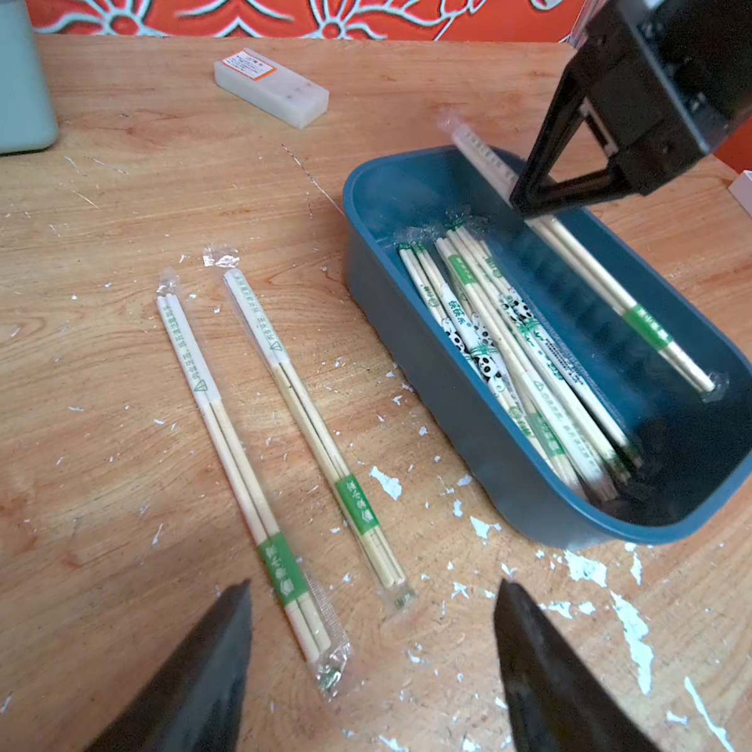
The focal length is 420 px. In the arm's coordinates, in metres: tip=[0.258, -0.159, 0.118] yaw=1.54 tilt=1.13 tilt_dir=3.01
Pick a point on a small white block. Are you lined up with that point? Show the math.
Small white block: pixel (267, 84)
Where the gripper would land if lowered straight down: (319, 648)
Gap right in the picture: about -0.075 m
Gap up in the picture: about 0.403 m
Picture right, in the arm's axes = (cos(yaw), sin(yaw)) = (cos(1.54), sin(1.54)) = (0.031, 1.000)
Picture up, in the arm's axes = (-sin(yaw), cos(yaw)) = (-1.000, 0.031)
Move = gap right * picture right + gap up * picture up = -0.075 * (0.031, 1.000) + 0.403 * (-1.000, 0.031) = (-0.405, -0.063) m
New position = tip + move = (0.258, -0.159) + (-0.405, -0.063) = (-0.147, -0.222) m
Distance to move = sqrt((-0.405)^2 + (-0.063)^2) = 0.410 m
Lined up (within 0.02 m)? 0.410 >= 0.02, so no
